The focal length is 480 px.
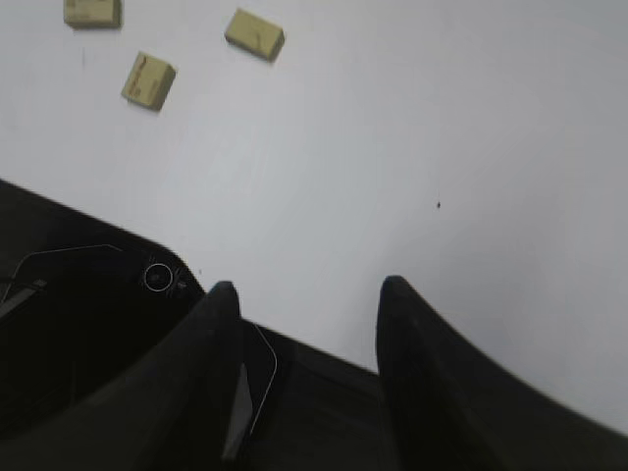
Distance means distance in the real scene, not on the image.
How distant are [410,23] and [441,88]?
4.7 cm

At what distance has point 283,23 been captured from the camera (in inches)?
12.22

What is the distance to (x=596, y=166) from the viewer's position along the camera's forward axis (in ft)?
1.001

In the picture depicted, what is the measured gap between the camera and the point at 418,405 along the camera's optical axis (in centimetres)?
8.8

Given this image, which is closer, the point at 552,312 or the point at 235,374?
the point at 235,374

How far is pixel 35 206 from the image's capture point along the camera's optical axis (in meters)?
0.985

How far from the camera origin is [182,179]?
0.306 m

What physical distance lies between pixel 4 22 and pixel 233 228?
0.651 ft

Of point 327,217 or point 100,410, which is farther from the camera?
point 327,217

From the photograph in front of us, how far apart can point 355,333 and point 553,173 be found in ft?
0.525

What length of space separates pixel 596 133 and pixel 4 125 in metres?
0.374

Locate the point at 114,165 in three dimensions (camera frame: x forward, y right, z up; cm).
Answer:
(30.7, -12.8, 3.3)

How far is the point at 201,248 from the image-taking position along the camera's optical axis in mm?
304

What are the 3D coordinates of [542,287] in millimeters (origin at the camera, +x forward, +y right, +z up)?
(302, 141, -44)

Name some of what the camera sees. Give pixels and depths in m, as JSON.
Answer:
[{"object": "erasers", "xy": [149, 79], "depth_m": 0.297}]

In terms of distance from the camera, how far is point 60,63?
30.9 centimetres

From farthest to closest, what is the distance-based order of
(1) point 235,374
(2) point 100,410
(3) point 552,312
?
(3) point 552,312 > (1) point 235,374 > (2) point 100,410

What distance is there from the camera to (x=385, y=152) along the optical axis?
1.005ft
